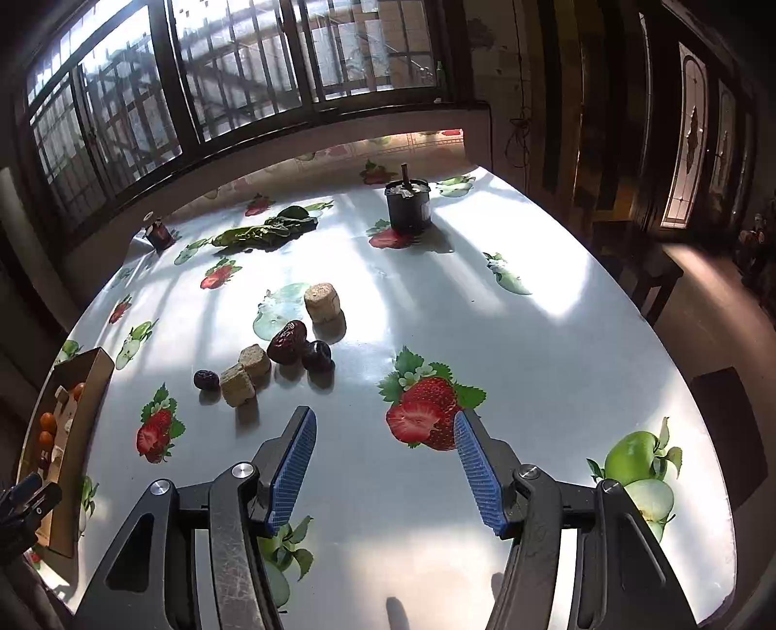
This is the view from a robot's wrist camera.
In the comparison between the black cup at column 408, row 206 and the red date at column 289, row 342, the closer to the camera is the red date.
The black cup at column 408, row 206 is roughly 5.5 cm across.
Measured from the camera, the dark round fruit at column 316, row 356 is 23.8 cm away.
